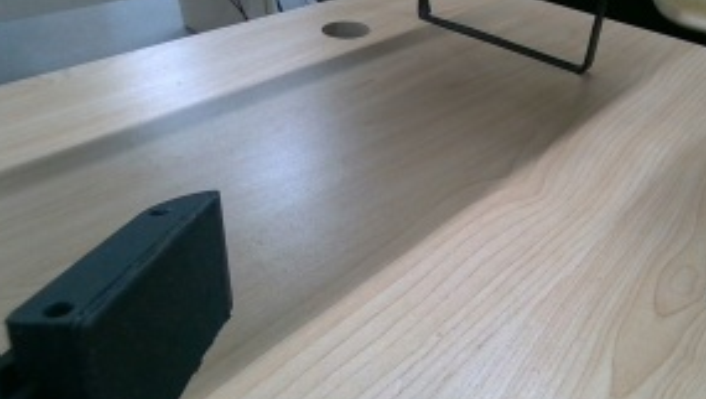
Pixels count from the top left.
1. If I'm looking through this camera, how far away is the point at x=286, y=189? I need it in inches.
12.6
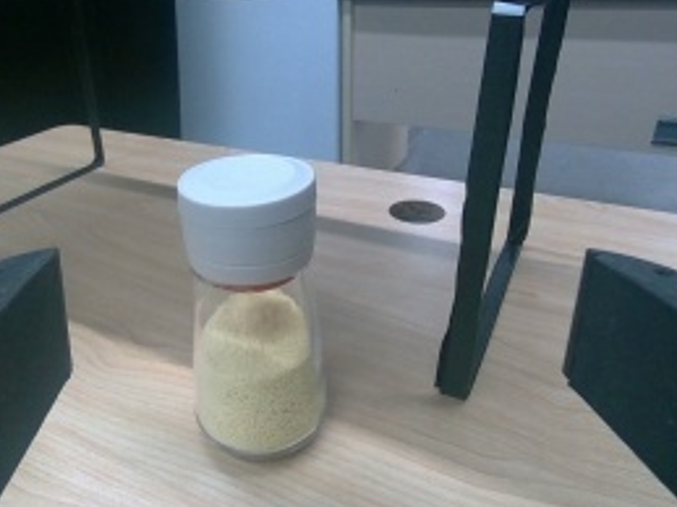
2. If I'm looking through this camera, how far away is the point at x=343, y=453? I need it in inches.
12.7
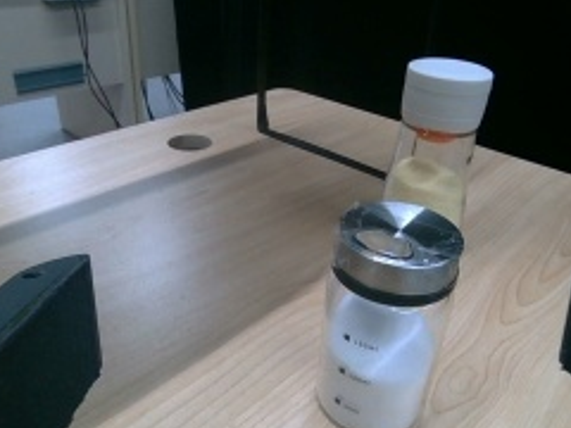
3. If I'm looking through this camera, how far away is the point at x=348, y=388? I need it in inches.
9.3
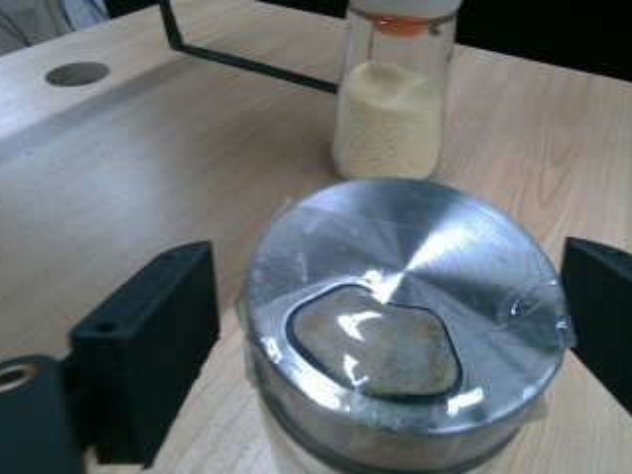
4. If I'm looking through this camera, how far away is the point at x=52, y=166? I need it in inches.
11.6
